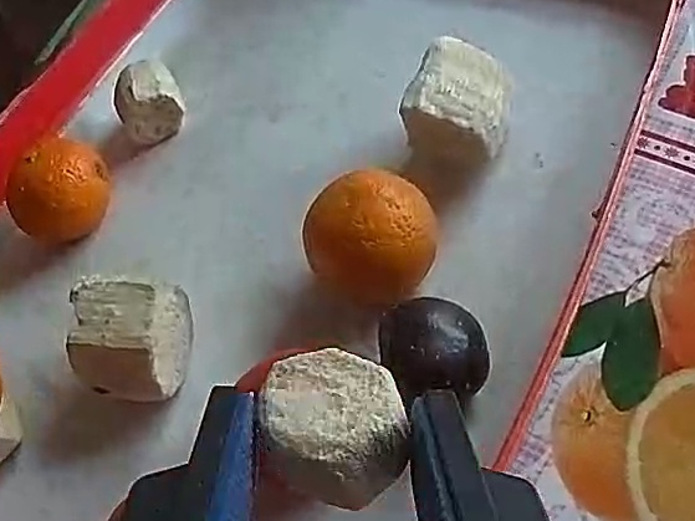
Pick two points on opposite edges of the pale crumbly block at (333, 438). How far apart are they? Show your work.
True span ≈ 2.7 cm
Edges: (333, 347), (333, 506)
Span in the image = 506 − 347 = 159 px
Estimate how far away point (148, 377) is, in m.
0.184
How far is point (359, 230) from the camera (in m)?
0.185
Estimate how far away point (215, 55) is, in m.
0.294
